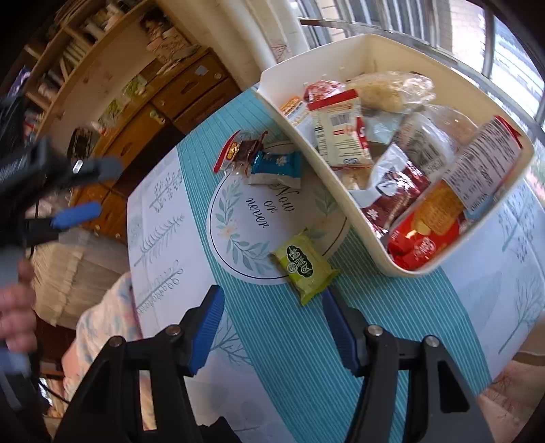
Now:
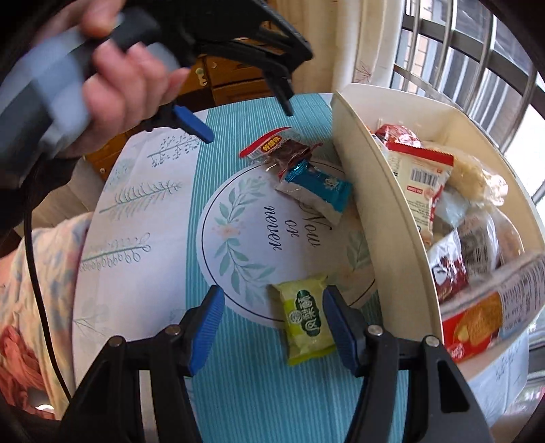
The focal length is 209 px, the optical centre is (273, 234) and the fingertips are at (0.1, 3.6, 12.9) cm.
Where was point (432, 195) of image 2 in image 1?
[352, 129]
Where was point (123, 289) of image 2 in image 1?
[176, 308]
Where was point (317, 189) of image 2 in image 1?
[275, 170]
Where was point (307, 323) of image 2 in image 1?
[301, 268]
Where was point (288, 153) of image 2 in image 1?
[245, 153]
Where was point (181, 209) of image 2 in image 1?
[191, 232]
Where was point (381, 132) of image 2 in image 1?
[306, 95]
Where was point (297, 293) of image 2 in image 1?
[286, 250]
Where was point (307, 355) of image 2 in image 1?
[312, 292]
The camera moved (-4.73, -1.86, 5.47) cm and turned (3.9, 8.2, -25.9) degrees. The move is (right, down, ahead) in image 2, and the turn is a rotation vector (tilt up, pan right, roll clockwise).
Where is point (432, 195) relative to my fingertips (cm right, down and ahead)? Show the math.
Match in image 1: (352, 129)
Lens distortion: too large to triangulate
Depth by eye ≈ 13.4 cm
Right of the camera ≈ 13.2 cm
Down from the camera ≈ -3.3 cm
Offset = (right, down, depth) − fingertips = (13.2, -3.3, 13.4) − (0.1, 3.6, 12.9) = (13.1, -6.9, 0.5) cm
Would the fingertips close on that exact spot? no
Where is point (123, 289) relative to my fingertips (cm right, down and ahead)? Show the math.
Match in image 1: (176, 308)
Lens distortion: too large to triangulate
Depth by eye ≈ 19.0 cm
Right of the camera ≈ -17.4 cm
Down from the camera ≈ 6.3 cm
Offset = (right, down, depth) − fingertips = (-17.4, 6.3, 19.0) − (0.1, 3.6, 12.9) = (-17.5, 2.7, 6.1) cm
Would the fingertips close on that exact spot? no
